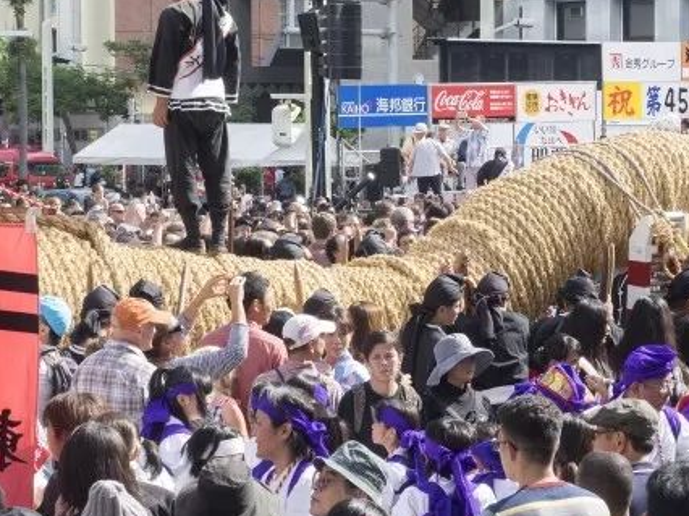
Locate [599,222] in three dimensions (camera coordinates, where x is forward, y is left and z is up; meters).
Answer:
(13.60, -1.74, 0.24)

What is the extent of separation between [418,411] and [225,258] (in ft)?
14.6

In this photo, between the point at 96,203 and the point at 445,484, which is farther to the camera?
the point at 96,203

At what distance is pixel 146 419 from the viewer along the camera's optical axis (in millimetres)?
7698

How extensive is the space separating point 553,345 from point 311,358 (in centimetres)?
108

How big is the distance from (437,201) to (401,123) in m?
10.2

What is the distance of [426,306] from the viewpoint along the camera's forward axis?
999 cm

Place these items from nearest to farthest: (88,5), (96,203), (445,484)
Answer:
(445,484)
(96,203)
(88,5)

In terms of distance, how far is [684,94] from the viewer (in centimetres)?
2789

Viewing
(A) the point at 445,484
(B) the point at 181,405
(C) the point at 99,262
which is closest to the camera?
(A) the point at 445,484

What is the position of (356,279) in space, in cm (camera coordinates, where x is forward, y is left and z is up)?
(1223, -7, -13)

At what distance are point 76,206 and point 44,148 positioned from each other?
45.6 m

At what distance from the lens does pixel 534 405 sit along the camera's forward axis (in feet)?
18.8

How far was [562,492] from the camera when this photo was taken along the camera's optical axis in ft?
18.4

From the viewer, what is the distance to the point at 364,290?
40.0ft

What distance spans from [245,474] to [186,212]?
6581 millimetres

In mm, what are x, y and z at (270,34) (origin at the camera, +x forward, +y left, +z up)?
(72278, 2652, 8052)

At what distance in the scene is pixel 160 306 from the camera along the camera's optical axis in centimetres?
1009

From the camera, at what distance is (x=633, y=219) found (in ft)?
45.0

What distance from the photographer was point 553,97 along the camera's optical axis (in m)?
27.0

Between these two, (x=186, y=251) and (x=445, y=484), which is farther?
(x=186, y=251)

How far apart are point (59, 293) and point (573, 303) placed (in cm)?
277

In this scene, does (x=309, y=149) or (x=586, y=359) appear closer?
(x=586, y=359)
